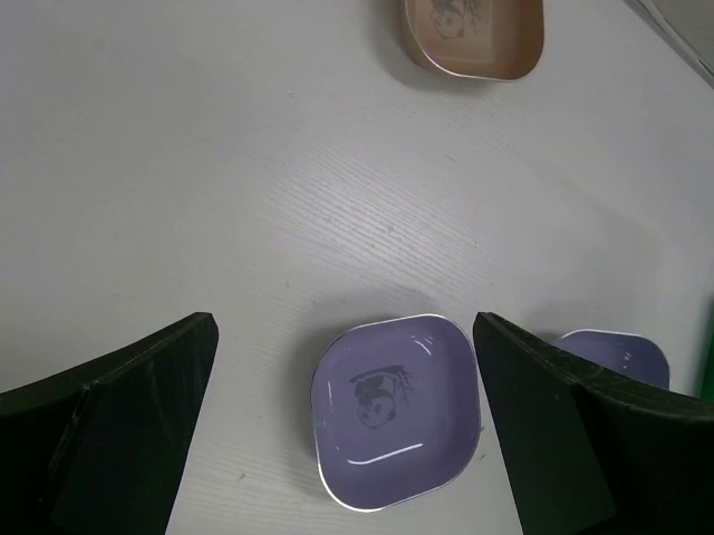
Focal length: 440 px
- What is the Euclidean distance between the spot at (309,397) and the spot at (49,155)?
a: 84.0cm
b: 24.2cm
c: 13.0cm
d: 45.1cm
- b
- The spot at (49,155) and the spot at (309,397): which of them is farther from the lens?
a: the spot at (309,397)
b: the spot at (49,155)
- a
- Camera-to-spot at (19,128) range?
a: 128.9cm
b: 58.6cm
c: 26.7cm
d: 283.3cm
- c
